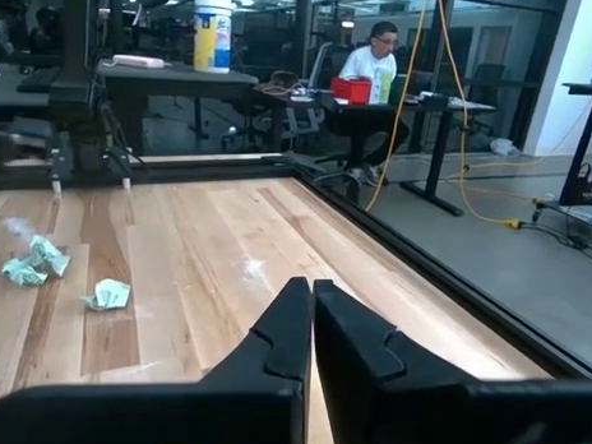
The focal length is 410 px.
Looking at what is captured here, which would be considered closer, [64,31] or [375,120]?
[64,31]

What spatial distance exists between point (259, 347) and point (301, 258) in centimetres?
44.4

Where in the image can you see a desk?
[385, 107]

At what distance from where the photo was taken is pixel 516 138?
4532 millimetres

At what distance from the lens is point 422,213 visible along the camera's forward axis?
3055mm

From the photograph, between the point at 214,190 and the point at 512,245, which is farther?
the point at 512,245

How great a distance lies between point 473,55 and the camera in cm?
407.6

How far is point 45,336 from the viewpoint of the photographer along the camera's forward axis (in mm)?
335

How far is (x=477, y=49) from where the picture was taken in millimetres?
4073

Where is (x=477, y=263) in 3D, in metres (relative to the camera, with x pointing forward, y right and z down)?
(2.378, 1.024, 0.234)

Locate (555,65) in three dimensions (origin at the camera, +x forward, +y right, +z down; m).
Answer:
(4.082, 2.501, -1.510)

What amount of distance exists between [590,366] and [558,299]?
2.045 metres

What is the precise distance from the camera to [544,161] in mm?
4399

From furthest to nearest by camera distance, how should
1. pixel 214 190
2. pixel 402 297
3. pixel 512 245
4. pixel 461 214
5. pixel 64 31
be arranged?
1. pixel 461 214
2. pixel 512 245
3. pixel 214 190
4. pixel 64 31
5. pixel 402 297

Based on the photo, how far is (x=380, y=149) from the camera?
3044 mm

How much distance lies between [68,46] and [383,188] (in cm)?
314.6

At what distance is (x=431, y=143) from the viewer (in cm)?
375.1

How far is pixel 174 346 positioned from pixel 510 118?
4.943m
